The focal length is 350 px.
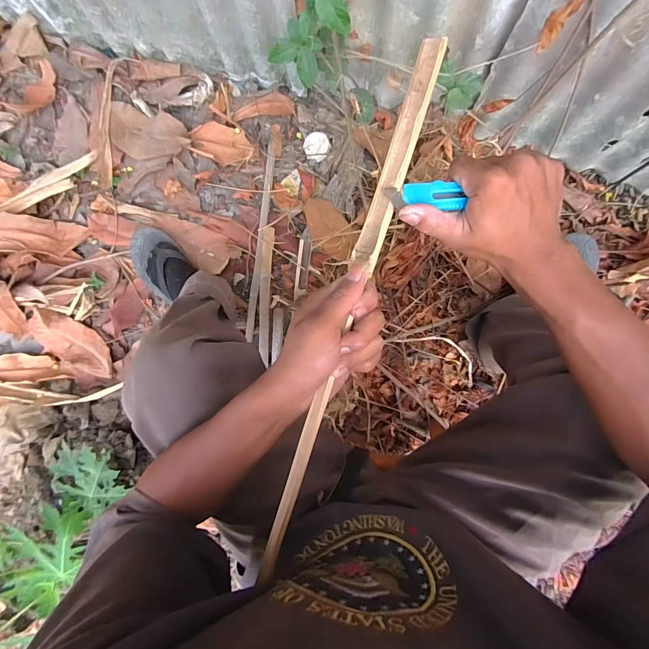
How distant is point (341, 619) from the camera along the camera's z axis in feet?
0.821

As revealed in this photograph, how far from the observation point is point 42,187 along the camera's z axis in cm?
79.6

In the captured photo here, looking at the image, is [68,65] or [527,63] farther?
[68,65]

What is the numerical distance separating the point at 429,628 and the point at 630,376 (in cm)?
23.8

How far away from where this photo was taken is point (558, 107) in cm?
63.7

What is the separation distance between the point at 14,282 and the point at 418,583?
0.993 m

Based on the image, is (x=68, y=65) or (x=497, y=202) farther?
(x=68, y=65)

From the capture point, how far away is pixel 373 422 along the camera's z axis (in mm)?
759

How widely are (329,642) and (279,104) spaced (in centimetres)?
86.8

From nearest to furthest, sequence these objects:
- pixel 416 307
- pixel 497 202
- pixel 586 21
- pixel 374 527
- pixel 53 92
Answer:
pixel 497 202 → pixel 374 527 → pixel 586 21 → pixel 416 307 → pixel 53 92

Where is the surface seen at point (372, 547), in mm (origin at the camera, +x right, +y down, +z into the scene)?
(52, 242, 383)

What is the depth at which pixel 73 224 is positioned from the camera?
84.7cm

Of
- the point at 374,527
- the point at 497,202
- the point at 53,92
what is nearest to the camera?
the point at 497,202

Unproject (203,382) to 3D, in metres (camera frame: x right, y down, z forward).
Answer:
(-0.132, 0.063, 0.384)

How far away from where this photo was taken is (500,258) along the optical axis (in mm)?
297

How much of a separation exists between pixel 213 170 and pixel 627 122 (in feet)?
2.599

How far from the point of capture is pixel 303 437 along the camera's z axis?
0.968ft

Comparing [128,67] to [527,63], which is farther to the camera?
[128,67]

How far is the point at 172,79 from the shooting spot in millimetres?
800

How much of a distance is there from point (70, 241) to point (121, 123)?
0.981ft

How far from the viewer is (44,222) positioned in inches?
32.23

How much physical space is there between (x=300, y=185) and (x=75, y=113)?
571 millimetres

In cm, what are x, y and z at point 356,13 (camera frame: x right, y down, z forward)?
(5.4, -51.4, 58.4)
